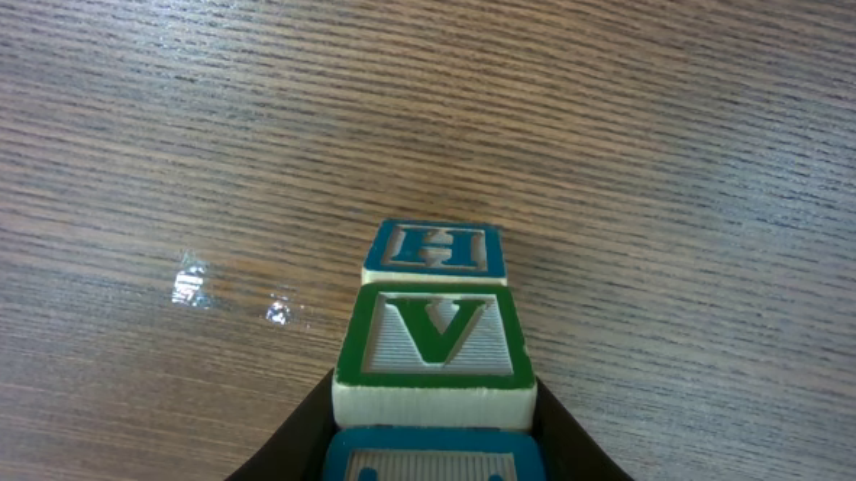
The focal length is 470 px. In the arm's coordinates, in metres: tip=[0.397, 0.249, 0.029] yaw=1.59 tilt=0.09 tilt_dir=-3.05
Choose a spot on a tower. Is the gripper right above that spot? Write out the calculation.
Tower: at (433, 339)
Going straight down, the gripper lands at: (435, 299)
Offset right in the picture ≈ 0.000 m
Offset up in the picture ≈ 0.018 m, ignoring height (the point only appears below the landing spot because of the viewpoint)
Picture right, in the arm's axes = (cos(yaw), sin(yaw)) = (cos(1.59), sin(1.59)) = (-0.019, 1.000)
Picture up, in the arm's axes = (-sin(yaw), cos(yaw)) = (-1.000, -0.019)
Move = offset right · picture right + offset up · picture up = 0.000 · (-0.019, 1.000) + 0.018 · (-1.000, -0.019) = (-0.018, 0.000) m
Goal = tip + move = (0.397, 0.249) + (-0.018, 0.000) = (0.379, 0.249) m
Distance to move = √((-0.018)² + 0.000²) = 0.018 m
Lined up (within 0.02 m)? 0.018 < 0.02, so yes
